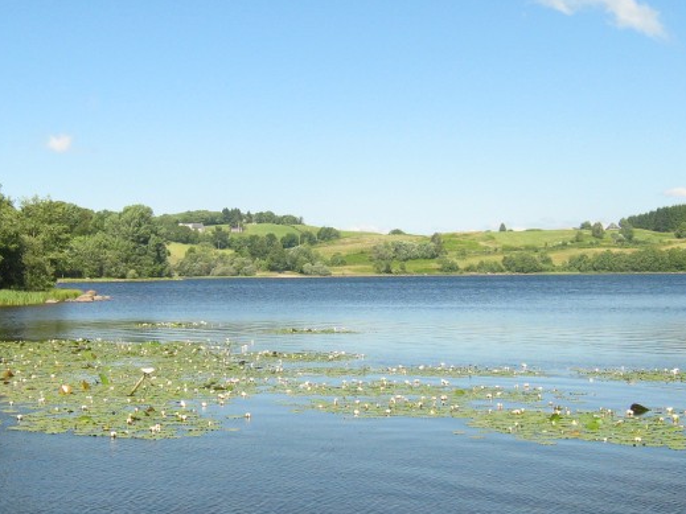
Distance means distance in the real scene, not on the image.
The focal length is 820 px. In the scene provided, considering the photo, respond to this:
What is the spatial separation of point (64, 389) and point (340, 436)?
28.5 ft

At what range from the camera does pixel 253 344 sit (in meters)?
38.9

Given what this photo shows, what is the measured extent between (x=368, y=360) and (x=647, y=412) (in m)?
13.3

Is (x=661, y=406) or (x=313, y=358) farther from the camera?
(x=313, y=358)

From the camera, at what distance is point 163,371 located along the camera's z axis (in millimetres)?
27516

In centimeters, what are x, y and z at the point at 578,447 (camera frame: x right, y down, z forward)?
(483, 394, 1715)

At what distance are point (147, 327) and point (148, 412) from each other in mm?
31814

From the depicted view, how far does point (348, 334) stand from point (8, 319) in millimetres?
25986

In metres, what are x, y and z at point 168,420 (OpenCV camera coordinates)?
(-4.07, 3.83, 18.80)

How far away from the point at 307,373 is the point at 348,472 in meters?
13.4

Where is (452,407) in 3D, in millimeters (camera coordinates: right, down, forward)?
(2798, 3870, 21129)

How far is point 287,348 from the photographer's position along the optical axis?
36982 millimetres

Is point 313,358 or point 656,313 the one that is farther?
point 656,313

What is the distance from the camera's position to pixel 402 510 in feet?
40.9

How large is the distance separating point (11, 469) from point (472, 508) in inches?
323

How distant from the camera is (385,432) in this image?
60.1 ft

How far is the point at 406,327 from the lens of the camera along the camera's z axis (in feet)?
167

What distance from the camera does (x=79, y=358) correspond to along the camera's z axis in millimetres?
31274

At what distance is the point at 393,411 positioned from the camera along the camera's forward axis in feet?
68.0

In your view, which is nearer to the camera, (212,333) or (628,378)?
(628,378)

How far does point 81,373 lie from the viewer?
1064 inches

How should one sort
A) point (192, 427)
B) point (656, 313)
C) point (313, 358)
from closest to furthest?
point (192, 427), point (313, 358), point (656, 313)

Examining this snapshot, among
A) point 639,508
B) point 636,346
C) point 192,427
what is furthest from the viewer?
point 636,346
